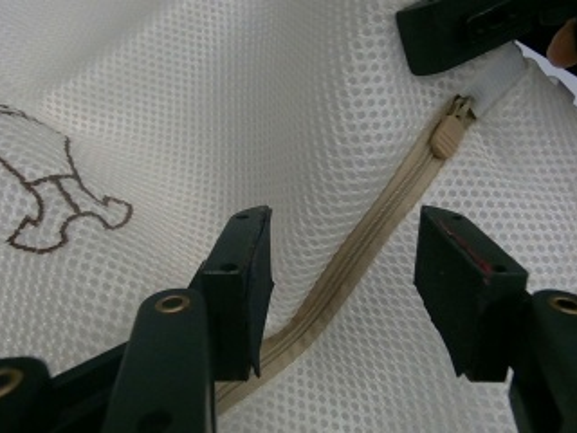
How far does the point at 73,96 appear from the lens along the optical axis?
207mm

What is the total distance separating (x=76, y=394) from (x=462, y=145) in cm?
15.4

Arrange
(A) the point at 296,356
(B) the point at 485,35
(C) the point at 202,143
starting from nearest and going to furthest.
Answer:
(B) the point at 485,35 → (A) the point at 296,356 → (C) the point at 202,143

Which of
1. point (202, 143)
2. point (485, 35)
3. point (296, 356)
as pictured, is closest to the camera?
point (485, 35)

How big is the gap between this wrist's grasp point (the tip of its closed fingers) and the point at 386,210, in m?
0.054

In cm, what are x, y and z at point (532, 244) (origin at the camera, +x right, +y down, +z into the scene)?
(10.1, 1.2, 15.6)

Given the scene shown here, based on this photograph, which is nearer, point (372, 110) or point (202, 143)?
point (372, 110)

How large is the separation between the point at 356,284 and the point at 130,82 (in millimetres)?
160

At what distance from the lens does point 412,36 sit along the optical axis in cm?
13.6

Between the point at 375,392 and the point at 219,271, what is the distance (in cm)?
11.1

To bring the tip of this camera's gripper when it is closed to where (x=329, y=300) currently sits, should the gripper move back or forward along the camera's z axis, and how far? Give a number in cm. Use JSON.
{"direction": "forward", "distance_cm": 5.3}

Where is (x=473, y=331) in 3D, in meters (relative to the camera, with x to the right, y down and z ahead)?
(0.034, 0.021, 0.071)

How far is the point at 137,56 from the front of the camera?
0.715 ft

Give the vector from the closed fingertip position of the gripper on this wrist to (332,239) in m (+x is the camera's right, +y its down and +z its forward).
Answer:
(0.003, 0.003, 0.050)

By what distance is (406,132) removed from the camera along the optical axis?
0.497ft

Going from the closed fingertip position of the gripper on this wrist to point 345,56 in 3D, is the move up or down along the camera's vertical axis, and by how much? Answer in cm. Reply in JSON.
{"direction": "up", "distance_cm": 6.8}

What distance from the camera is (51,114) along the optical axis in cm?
20.1

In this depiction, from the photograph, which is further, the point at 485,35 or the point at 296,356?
the point at 296,356

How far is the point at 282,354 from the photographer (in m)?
0.158

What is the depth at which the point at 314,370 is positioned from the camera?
0.519 ft

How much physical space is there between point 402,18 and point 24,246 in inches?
6.41

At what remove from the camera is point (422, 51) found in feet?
0.444

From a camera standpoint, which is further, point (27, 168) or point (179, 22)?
point (179, 22)

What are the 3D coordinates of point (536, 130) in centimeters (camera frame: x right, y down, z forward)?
(10.6, -3.7, 16.2)

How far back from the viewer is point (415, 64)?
0.463ft

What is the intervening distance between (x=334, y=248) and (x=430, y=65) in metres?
0.078

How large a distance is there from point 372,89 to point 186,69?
0.374 feet
